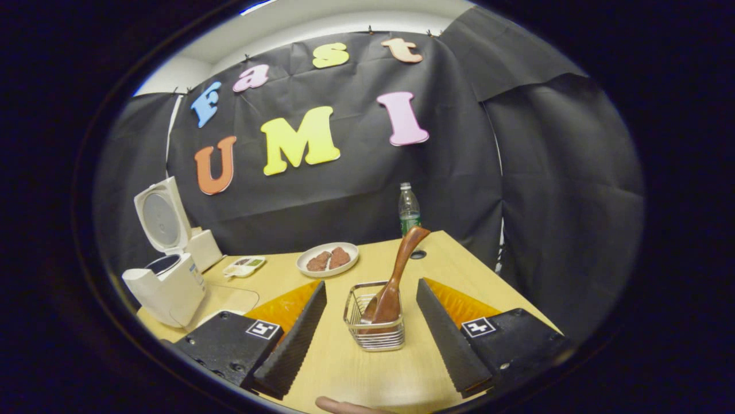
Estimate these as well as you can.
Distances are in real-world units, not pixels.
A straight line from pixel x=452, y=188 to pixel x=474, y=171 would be 15 cm long.
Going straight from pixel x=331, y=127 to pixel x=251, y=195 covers 50 cm.
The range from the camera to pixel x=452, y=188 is 74 cm.
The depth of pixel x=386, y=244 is 64 cm.
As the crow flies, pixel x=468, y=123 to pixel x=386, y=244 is 73 cm.
